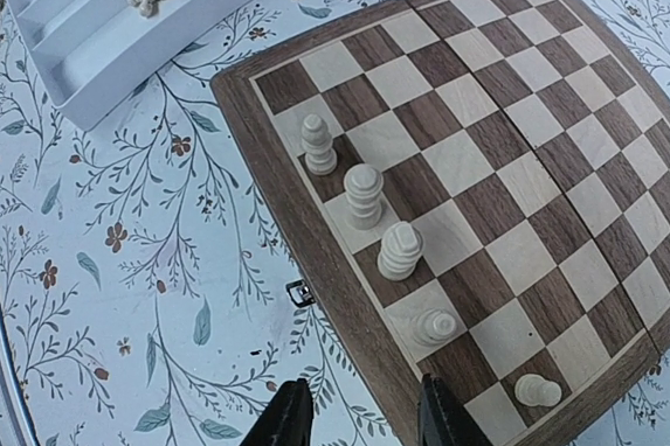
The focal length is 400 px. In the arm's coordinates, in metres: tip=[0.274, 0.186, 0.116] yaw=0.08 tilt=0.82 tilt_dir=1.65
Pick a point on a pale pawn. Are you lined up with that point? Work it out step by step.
Pale pawn: pixel (315, 131)
Where the gripper would land if lowered vertically: (361, 372)
Offset right in the image ≈ -0.018 m
Offset up in the image ≈ 0.103 m
Image right, in the arm's axes = (cos(yaw), sin(yaw)) = (cos(0.08), sin(0.08)) = (0.997, 0.080)
Image up, in the arm's axes = (-sin(yaw), cos(yaw)) = (-0.080, 0.997)
Move = offset right × image right + offset up × image up = -0.018 × (0.997, 0.080) + 0.103 × (-0.080, 0.997) = (-0.026, 0.101) m
Target = tip + move = (0.274, 0.186) + (-0.026, 0.101) = (0.248, 0.287) m
Length of the move = √((-0.026)² + 0.101²) = 0.104 m
Lined up (within 0.02 m)? 0.104 ≥ 0.02, so no
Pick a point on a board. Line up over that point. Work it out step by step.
Board: pixel (564, 197)
Where the gripper would land if lowered vertically: (361, 372)
Offset right in the image ≈ 0.115 m
Offset up in the image ≈ 0.083 m
Image right, in the arm's axes = (cos(yaw), sin(yaw)) = (cos(0.08), sin(0.08)) = (0.997, 0.080)
Image up, in the arm's axes = (-sin(yaw), cos(yaw)) = (-0.080, 0.997)
Move = offset right × image right + offset up × image up = 0.115 × (0.997, 0.080) + 0.083 × (-0.080, 0.997) = (0.108, 0.092) m
Target = tip + move = (0.274, 0.186) + (0.108, 0.092) = (0.382, 0.278) m
Length of the move = √(0.108² + 0.092²) = 0.142 m
Lined up to begin with (within 0.02 m)? 0.142 ≥ 0.02, so no
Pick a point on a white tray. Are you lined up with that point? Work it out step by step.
White tray: pixel (89, 42)
Where the gripper would land if lowered vertically: (361, 372)
Offset right in the image ≈ -0.235 m
Offset up in the image ≈ 0.245 m
Image right, in the arm's axes = (cos(yaw), sin(yaw)) = (cos(0.08), sin(0.08)) = (0.997, 0.080)
Image up, in the arm's axes = (-sin(yaw), cos(yaw)) = (-0.080, 0.997)
Move = offset right × image right + offset up × image up = -0.235 × (0.997, 0.080) + 0.245 × (-0.080, 0.997) = (-0.254, 0.225) m
Target = tip + move = (0.274, 0.186) + (-0.254, 0.225) = (0.020, 0.411) m
Length of the move = √((-0.254)² + 0.225²) = 0.339 m
Lined up (within 0.02 m)? 0.339 ≥ 0.02, so no
